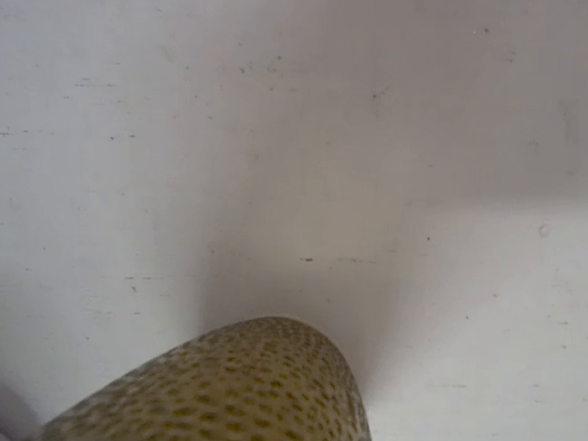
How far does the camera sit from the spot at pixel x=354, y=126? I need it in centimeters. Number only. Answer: 15.6
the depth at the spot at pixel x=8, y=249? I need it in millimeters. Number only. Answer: 179
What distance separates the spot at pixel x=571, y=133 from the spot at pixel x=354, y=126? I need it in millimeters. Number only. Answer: 63
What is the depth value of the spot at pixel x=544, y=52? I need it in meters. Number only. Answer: 0.144
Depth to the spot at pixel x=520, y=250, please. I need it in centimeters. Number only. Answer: 15.0
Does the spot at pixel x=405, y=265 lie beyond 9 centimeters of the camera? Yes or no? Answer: yes
